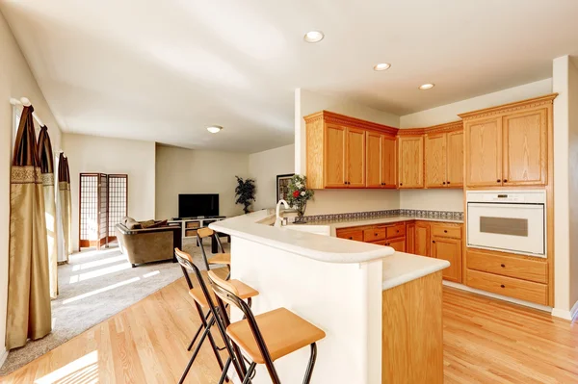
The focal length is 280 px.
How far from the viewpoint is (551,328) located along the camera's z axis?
273 centimetres

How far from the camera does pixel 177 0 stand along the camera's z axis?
2.02 m

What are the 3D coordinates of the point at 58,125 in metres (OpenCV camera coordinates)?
(-4.57, -1.32, 5.62)

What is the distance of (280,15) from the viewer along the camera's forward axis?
2229mm

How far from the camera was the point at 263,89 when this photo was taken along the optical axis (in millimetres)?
3818

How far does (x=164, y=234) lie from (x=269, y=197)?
4213 millimetres

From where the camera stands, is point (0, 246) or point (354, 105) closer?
point (0, 246)

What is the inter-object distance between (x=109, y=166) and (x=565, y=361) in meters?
8.26

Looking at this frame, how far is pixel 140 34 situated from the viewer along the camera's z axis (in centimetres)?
246

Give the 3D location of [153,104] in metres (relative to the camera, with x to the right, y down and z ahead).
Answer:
(-2.10, -1.36, 4.41)

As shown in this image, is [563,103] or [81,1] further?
[563,103]

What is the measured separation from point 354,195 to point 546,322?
267 centimetres

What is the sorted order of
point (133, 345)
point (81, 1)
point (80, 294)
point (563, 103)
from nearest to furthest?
point (81, 1) → point (133, 345) → point (563, 103) → point (80, 294)

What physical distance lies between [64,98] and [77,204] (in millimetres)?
3320

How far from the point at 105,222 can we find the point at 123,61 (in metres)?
5.07

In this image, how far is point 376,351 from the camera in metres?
1.22

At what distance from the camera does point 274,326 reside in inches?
52.1

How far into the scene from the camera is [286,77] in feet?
11.3

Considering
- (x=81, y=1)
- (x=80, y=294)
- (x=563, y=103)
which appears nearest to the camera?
(x=81, y=1)

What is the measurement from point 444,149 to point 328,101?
6.27ft

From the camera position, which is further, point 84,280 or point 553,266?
point 84,280

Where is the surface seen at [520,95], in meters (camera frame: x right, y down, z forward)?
(3.07, -1.27, 3.76)

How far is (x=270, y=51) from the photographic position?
279 cm
